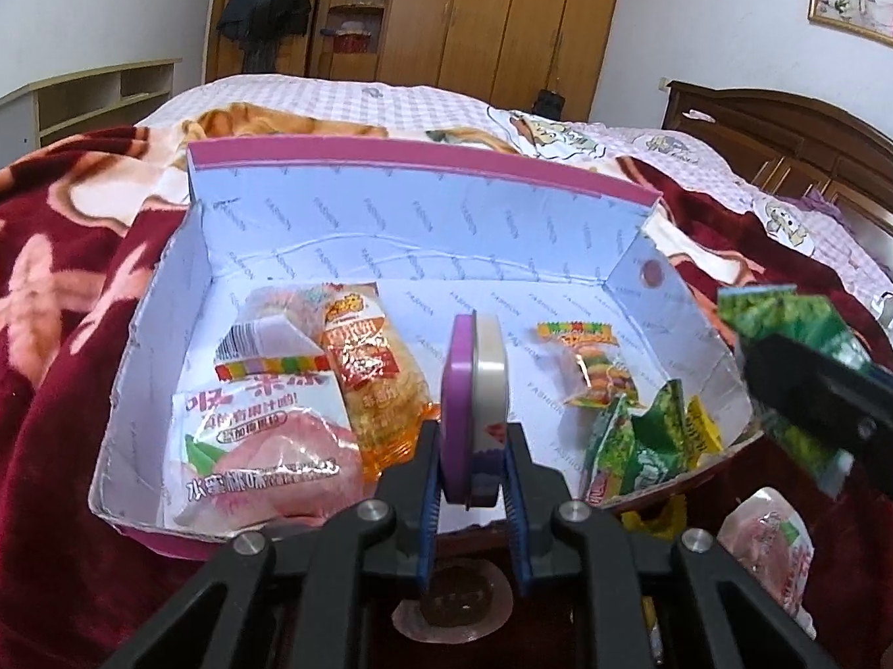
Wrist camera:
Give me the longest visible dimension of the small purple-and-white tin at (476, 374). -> That's around 5.3 cm.
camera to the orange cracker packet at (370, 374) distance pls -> It's roughly 16.5 cm from the lens.
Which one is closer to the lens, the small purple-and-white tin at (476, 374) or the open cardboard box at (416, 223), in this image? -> The small purple-and-white tin is closest.
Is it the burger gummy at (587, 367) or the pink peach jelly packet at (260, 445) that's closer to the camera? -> Looks like the pink peach jelly packet.
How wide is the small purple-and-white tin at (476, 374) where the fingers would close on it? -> 1.5 cm
